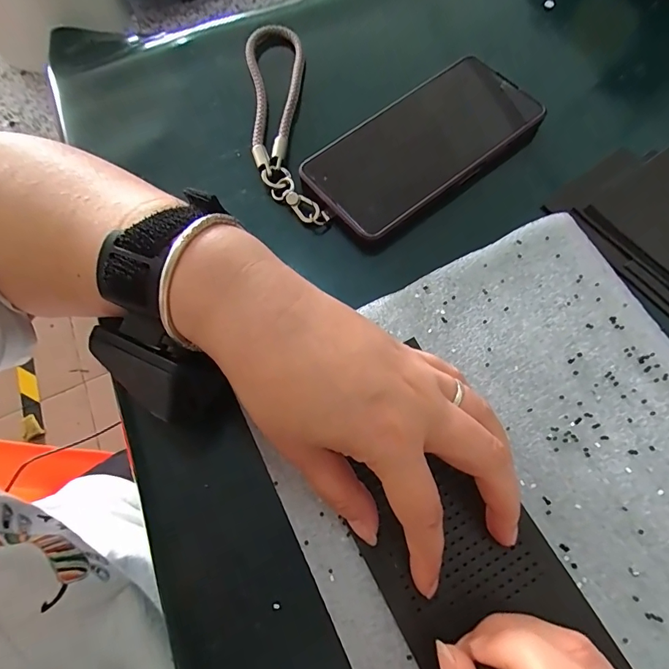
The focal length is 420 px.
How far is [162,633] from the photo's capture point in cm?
24.3

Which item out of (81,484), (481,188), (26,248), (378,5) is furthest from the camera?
(81,484)

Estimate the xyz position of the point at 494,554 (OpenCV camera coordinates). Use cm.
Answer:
(7.7, 10.6, 20.5)

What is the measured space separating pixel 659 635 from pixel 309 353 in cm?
20.2

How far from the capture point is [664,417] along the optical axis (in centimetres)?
22.0

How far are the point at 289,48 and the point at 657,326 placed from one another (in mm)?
338

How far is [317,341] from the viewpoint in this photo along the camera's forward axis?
0.557ft

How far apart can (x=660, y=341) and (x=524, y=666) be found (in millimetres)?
189

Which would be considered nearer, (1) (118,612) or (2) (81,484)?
(1) (118,612)

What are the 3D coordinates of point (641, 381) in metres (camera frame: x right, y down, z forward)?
(0.165, 0.026, 0.228)

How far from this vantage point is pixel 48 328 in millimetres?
1041

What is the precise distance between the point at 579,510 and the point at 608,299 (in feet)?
0.393

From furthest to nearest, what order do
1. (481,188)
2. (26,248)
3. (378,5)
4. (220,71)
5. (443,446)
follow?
1. (378,5)
2. (220,71)
3. (481,188)
4. (26,248)
5. (443,446)

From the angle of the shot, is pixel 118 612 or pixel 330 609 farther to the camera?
pixel 118 612

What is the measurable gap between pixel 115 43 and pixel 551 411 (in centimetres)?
44.0

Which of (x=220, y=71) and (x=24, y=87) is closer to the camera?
(x=220, y=71)

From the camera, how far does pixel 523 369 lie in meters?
0.235

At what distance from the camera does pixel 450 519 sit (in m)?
0.212

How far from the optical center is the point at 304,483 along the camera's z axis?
22.0cm

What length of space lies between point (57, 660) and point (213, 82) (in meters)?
0.375

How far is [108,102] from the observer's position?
1.108 ft

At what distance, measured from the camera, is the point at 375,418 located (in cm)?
16.4

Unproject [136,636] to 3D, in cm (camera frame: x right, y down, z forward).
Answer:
(-10.8, 16.6, 23.2)
